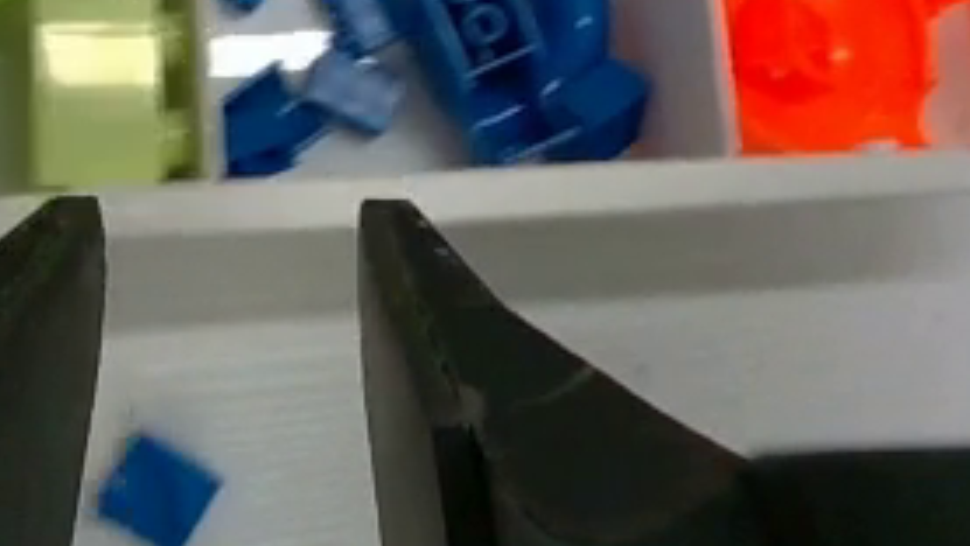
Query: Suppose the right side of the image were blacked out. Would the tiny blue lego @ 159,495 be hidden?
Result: no
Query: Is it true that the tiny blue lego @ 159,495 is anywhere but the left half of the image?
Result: no
